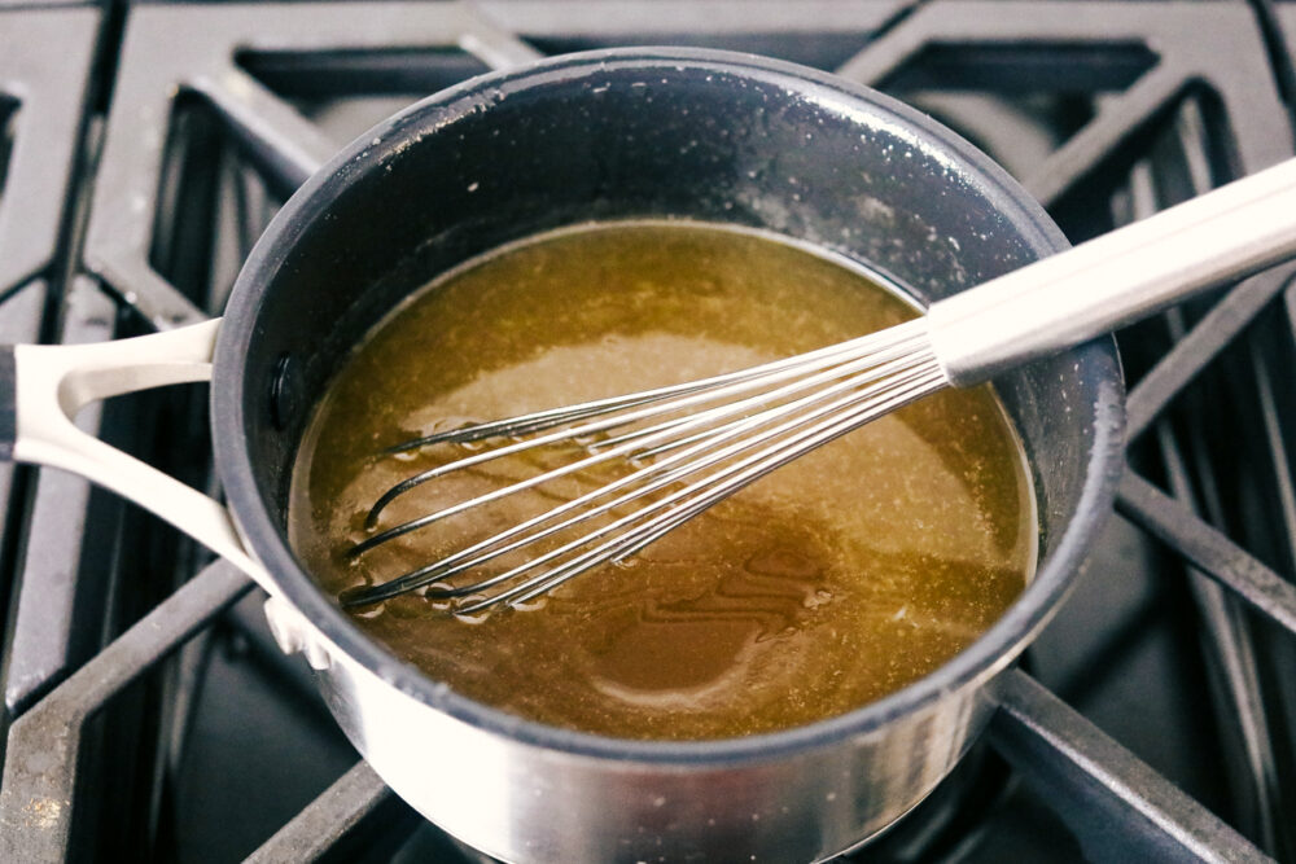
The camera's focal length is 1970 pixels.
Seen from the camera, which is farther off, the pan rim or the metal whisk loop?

the metal whisk loop

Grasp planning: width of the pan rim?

approximately 17.0 cm

